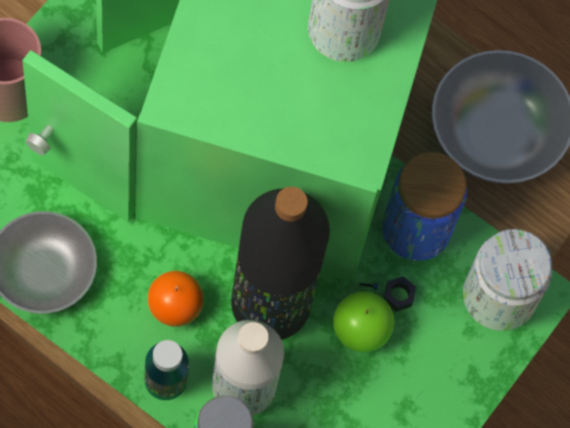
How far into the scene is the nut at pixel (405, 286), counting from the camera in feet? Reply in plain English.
Looks like 8.0 feet.
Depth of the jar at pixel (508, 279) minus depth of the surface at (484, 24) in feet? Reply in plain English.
Around -3.1 feet, I think.
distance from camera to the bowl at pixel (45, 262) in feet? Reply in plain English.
Estimated at 7.9 feet.
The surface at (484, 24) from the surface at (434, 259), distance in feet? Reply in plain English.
Estimated: 2.9 feet.
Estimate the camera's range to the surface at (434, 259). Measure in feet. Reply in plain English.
8.0 feet or so.
